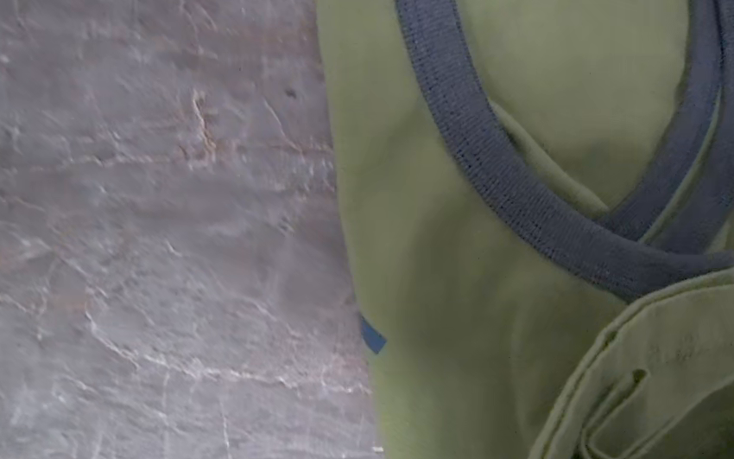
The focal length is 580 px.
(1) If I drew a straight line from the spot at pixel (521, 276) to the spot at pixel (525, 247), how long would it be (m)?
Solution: ~0.009 m.
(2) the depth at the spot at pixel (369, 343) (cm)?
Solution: ~19.2 cm.
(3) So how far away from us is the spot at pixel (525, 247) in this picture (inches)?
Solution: ~7.4 in.
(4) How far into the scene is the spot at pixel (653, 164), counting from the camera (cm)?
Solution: ~20.5 cm.
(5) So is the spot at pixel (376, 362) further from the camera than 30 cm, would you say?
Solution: No.
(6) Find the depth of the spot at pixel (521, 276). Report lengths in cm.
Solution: ~18.8 cm.
